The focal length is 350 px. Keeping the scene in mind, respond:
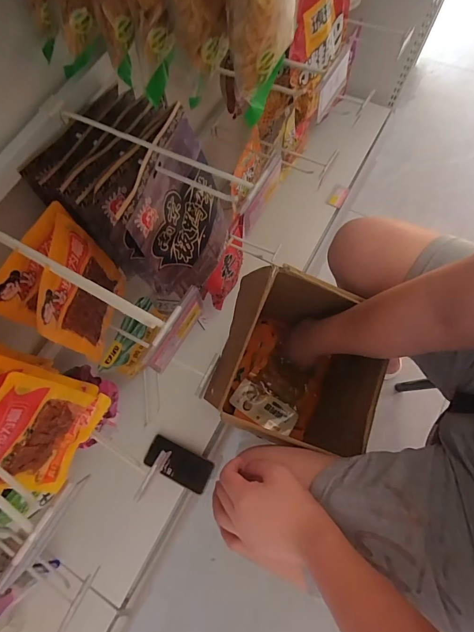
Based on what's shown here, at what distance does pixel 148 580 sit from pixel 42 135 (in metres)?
0.968

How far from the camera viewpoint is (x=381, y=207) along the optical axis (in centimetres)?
131.1

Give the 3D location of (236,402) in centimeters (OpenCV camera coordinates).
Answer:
(-0.3, 20.1, 81.1)

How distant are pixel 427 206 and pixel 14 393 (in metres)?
1.419

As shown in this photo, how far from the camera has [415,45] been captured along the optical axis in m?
1.165

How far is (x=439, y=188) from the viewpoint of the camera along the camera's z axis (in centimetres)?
133.0

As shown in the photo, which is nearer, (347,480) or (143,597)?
(347,480)

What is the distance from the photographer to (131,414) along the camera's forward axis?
0.894 m

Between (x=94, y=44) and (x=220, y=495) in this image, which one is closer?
(x=94, y=44)

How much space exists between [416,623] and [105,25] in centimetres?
59.7

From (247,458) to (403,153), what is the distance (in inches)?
54.06

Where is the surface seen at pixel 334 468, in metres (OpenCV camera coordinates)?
(0.125, 0.197, 0.460)

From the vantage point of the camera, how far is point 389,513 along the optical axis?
39.4cm

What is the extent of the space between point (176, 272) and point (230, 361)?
18.4 cm

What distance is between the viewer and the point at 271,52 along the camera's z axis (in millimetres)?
286

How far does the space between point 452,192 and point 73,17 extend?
139.8 cm

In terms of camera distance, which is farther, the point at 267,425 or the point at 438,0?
the point at 438,0

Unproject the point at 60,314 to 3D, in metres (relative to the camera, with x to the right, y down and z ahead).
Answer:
(-0.220, -0.002, 0.419)

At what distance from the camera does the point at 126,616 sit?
0.792 metres

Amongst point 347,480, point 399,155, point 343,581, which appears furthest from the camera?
point 399,155

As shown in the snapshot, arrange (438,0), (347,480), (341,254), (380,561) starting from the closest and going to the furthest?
(380,561)
(347,480)
(341,254)
(438,0)

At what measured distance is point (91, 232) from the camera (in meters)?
0.464

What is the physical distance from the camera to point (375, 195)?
4.316 ft
